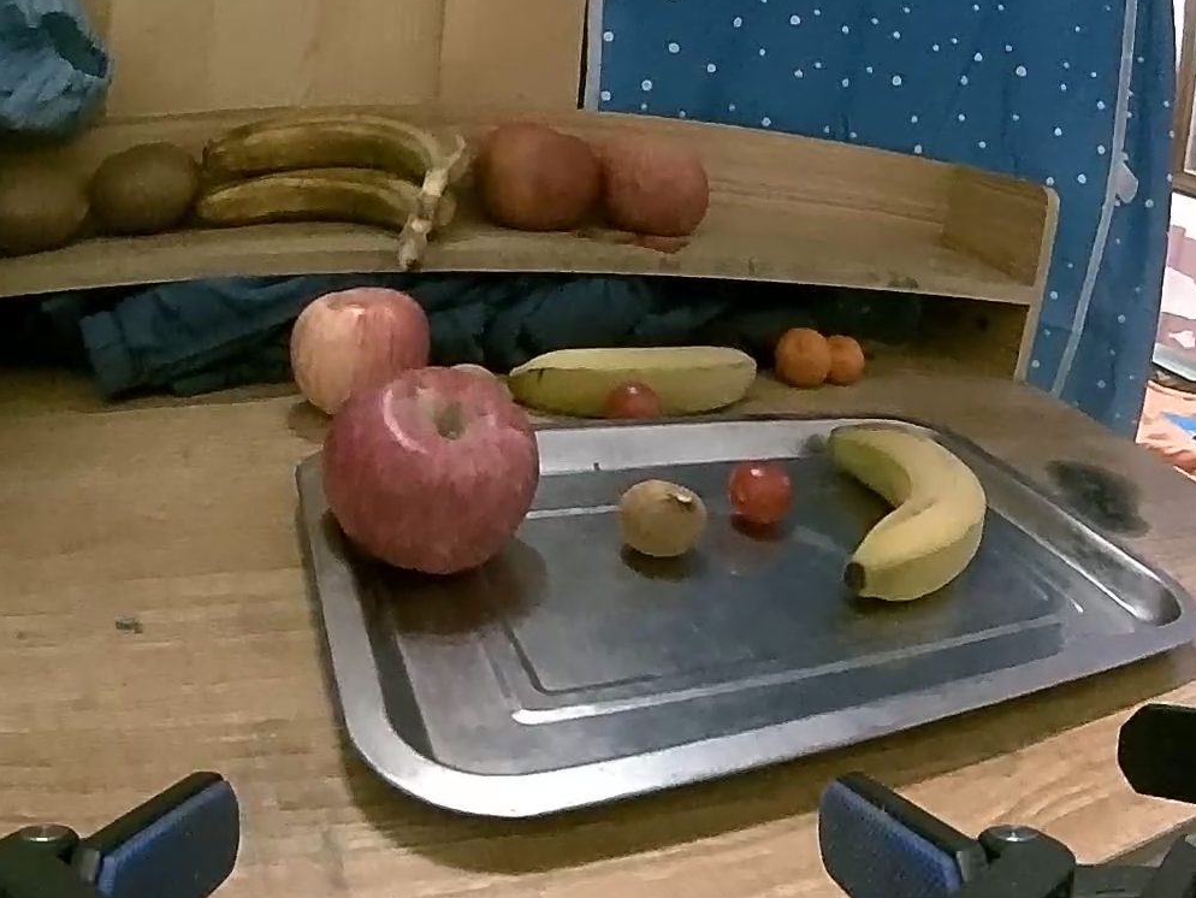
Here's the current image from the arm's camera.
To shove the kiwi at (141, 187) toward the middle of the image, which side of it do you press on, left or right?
left
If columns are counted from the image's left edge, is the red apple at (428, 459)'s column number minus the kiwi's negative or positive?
positive
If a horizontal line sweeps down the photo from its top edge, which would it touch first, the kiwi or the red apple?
the kiwi
